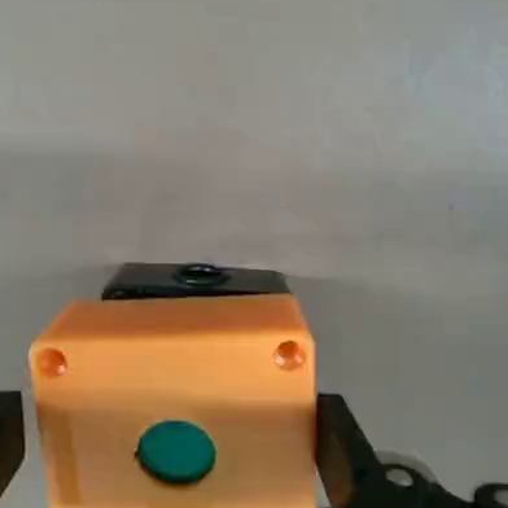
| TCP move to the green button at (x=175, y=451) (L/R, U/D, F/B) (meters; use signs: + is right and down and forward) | [+0.002, +0.003, -0.023] |
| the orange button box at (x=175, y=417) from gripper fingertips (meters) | 0.024 |
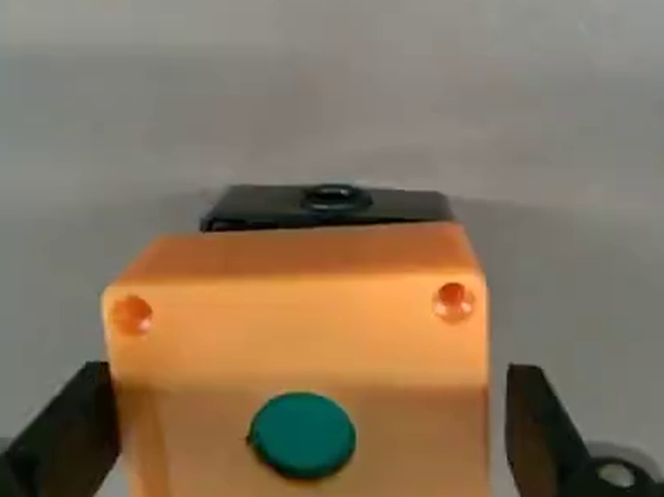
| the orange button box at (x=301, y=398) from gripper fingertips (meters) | 0.025 |
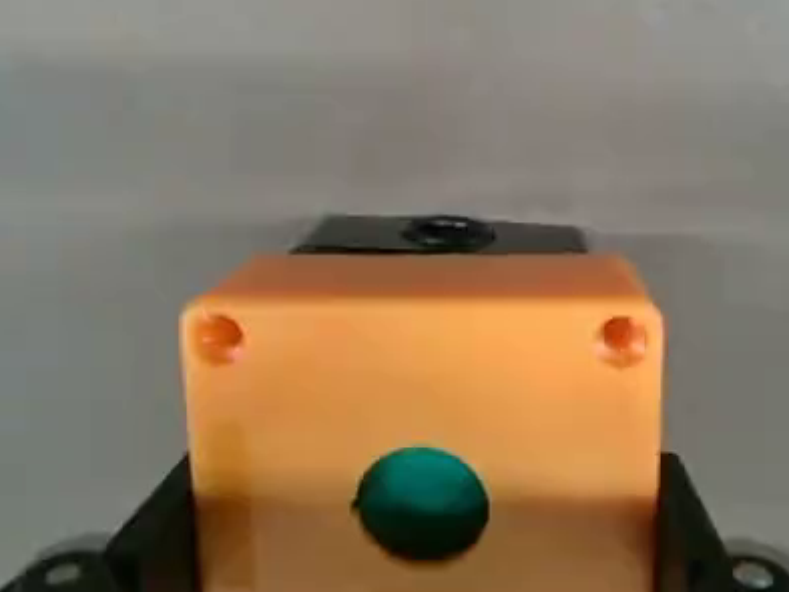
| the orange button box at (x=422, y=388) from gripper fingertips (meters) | 0.037 |
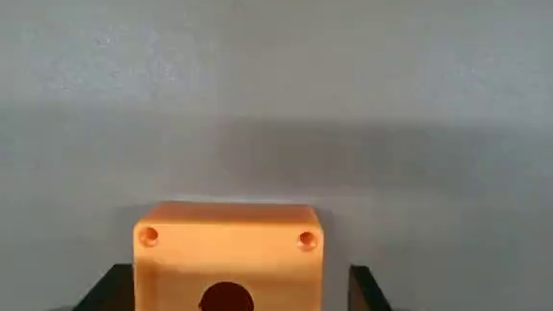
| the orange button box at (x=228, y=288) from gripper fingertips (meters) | 0.009 |
